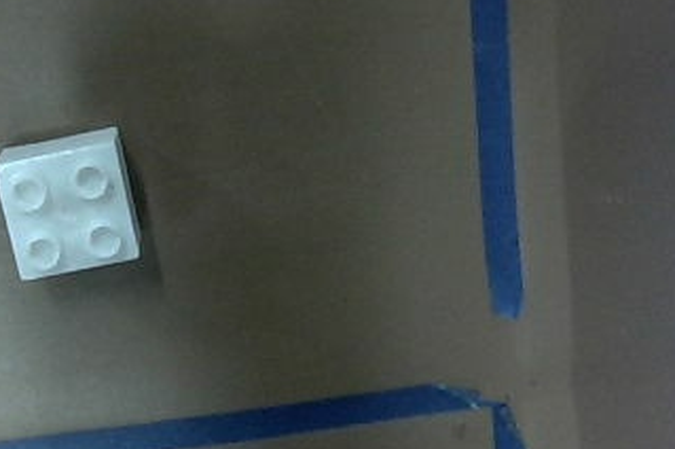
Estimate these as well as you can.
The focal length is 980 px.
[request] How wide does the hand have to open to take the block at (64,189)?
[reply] 3.2 centimeters
